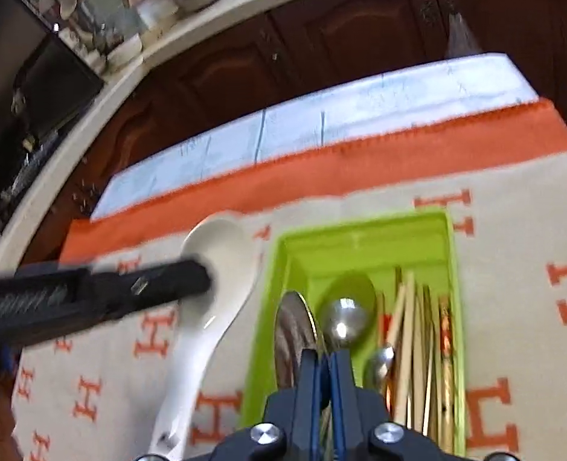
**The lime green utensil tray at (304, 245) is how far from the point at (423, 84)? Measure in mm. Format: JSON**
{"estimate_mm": 272}

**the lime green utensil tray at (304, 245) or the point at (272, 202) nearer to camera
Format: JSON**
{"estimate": "lime green utensil tray at (304, 245)"}

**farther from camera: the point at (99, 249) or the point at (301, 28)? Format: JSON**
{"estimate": "point at (301, 28)"}

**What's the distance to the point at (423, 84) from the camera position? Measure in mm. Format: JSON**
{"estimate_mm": 388}

